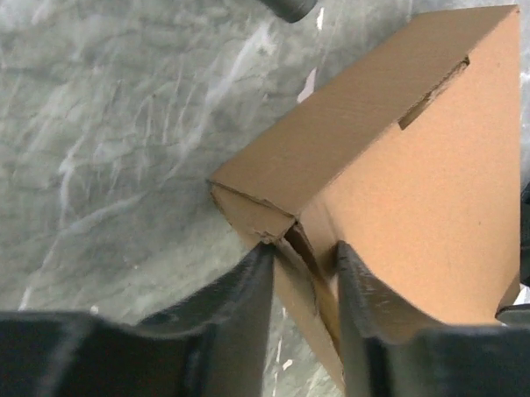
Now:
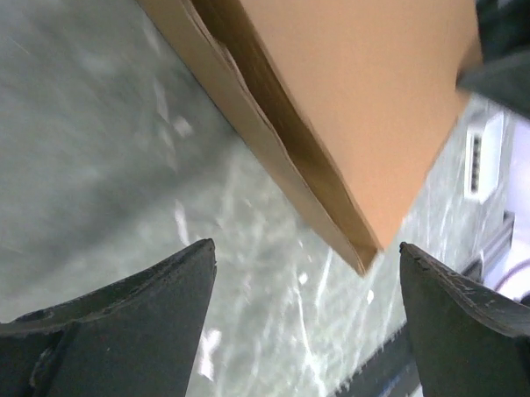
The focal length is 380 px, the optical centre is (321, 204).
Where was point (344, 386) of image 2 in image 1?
out of view
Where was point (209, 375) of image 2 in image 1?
out of view
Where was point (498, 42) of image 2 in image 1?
out of view
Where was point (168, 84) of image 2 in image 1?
[286, 337]
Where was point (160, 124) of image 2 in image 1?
[273, 366]
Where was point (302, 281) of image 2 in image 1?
out of view
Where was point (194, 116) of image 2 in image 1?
[296, 353]
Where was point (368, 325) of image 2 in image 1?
out of view
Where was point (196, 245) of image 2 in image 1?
on the gripper
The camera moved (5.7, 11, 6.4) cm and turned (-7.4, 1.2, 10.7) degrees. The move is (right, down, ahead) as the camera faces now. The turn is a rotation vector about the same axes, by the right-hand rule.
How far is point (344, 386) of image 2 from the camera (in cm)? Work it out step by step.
Same point in image 1: out of view, so can't triangulate
Estimated depth ≈ 35.7 cm
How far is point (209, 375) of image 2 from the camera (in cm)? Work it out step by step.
Same point in image 1: out of view, so can't triangulate
Estimated depth ≈ 22.9 cm
